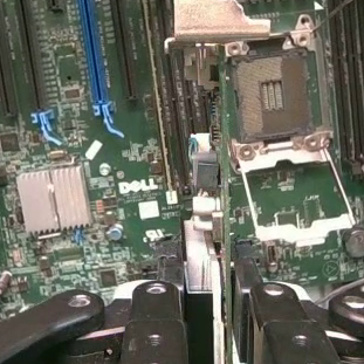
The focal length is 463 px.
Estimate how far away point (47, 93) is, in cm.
31.1
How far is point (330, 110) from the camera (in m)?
0.320
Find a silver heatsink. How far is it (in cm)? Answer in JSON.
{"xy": [53, 195], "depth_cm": 30.9}
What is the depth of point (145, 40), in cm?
30.7
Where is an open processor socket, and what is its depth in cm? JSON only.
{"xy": [274, 97], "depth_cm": 31.6}
